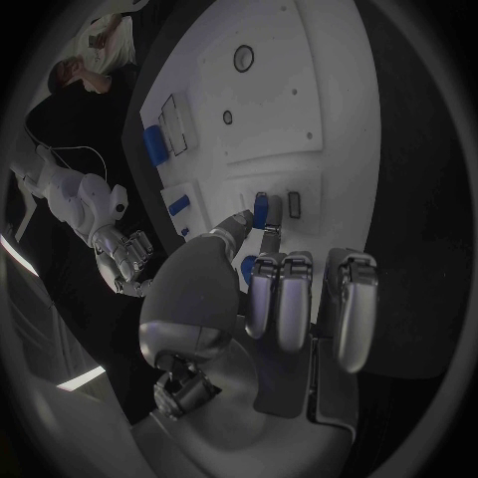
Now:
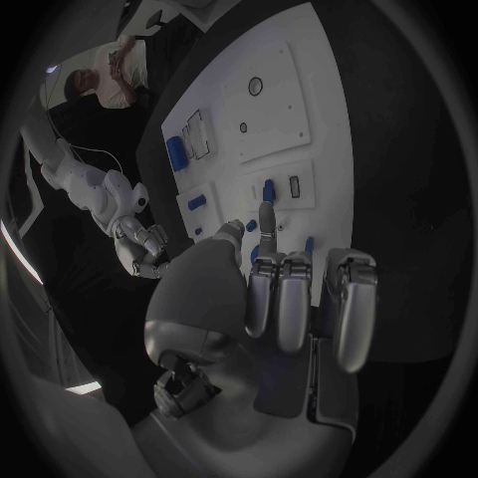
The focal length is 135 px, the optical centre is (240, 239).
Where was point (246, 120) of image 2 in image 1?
[231, 108]
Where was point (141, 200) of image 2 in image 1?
[119, 206]
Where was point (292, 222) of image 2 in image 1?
[289, 242]
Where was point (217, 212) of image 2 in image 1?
[203, 217]
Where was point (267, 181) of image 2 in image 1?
[259, 194]
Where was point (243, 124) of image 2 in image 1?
[227, 113]
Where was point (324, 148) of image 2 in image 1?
[340, 160]
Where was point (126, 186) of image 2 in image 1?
[103, 191]
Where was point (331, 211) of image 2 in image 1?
[338, 240]
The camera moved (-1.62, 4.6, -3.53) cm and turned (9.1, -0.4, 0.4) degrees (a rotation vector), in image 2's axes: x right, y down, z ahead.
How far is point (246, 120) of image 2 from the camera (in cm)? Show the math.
In image 1: (231, 108)
Lens distortion: too large to triangulate
Estimated depth ≈ 15.5 cm
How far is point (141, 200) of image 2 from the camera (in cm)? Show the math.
In image 1: (119, 206)
Lens distortion: too large to triangulate
Estimated depth ≈ 22.7 cm
